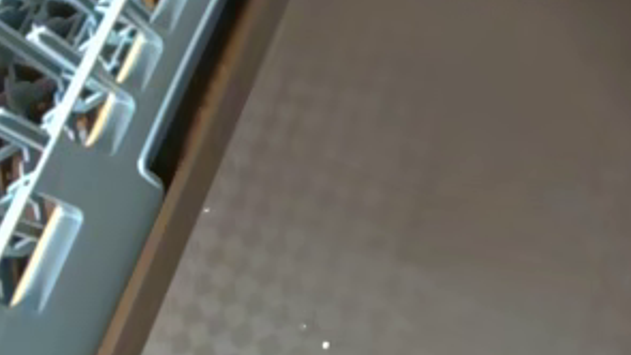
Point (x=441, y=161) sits 38 cm from the camera.
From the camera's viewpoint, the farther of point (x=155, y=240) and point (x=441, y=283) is point (x=155, y=240).
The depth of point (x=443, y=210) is 37 cm.
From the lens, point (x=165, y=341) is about 40 cm away.
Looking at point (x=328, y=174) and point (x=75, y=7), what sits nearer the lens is point (x=328, y=174).
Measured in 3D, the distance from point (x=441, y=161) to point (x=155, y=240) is 18 cm.
